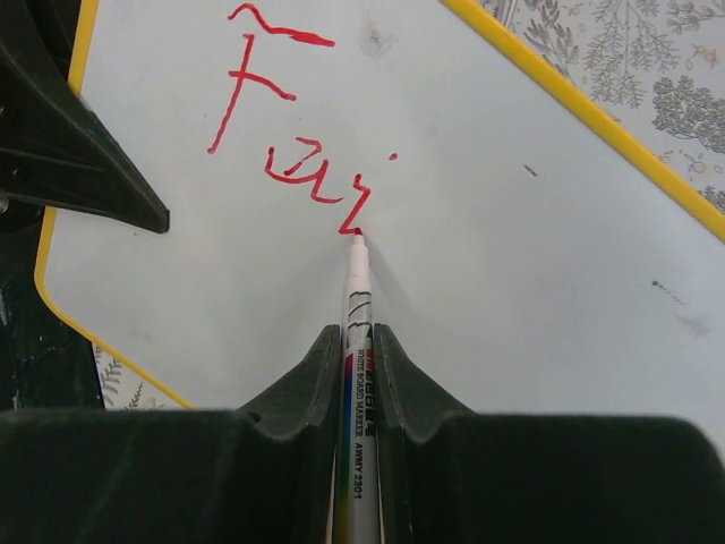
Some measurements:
Query: Is the spot at pixel <352, 69> nearer the camera than the spot at pixel <343, 197> is? Write 1 for yes and 0 for no.
Result: 1
Query: From the white marker at <357, 266>, how far is the spot at pixel <23, 163>? No need to be exact. Use a full sentence.
Result: Between the white marker at <357, 266> and the spot at pixel <23, 163>, the distance is 6in.
Query: Could you figure out which of the white marker at <357, 266> and the spot at pixel <680, 51> is farther away? Use a full sentence.
Result: Between the white marker at <357, 266> and the spot at pixel <680, 51>, the one lying at greater depth is the spot at pixel <680, 51>.
